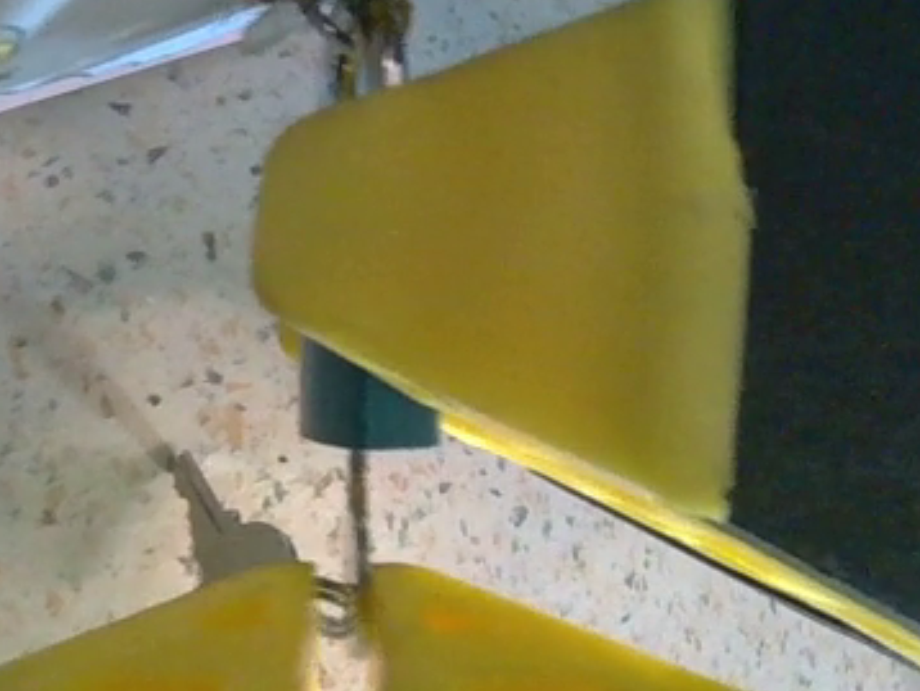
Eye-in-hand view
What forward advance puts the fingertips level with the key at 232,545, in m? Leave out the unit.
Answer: 0.031
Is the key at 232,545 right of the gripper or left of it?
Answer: left
